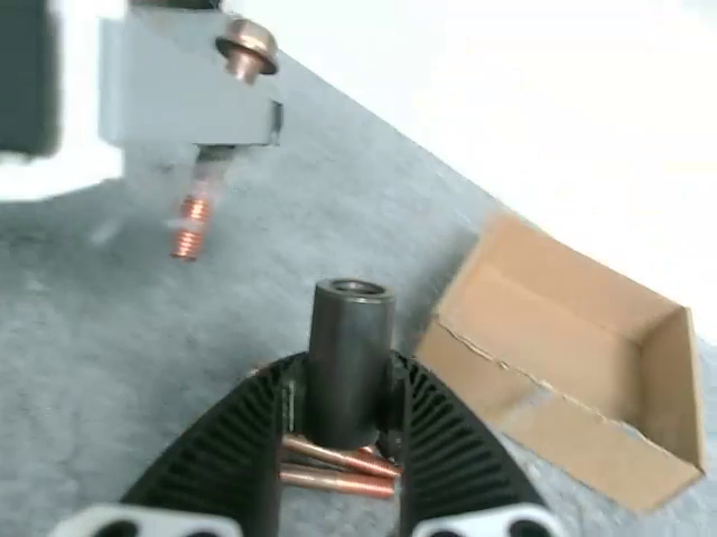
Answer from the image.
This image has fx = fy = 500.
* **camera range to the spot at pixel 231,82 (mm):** 122
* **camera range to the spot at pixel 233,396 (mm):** 104
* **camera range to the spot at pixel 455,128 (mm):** 524
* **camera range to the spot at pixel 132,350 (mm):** 261
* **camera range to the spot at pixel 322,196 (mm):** 424
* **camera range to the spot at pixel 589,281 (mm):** 379
